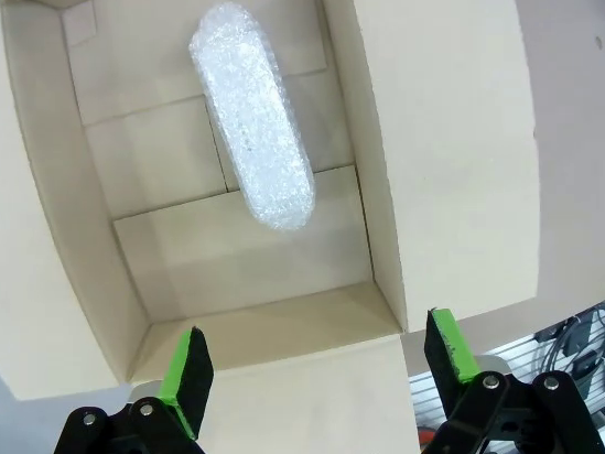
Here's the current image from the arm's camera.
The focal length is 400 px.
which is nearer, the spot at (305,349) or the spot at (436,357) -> spot at (436,357)
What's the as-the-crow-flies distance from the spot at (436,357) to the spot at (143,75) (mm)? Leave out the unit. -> 332
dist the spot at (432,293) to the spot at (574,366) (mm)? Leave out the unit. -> 672
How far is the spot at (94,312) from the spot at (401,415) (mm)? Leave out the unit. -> 280
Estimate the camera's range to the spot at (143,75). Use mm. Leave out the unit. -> 327
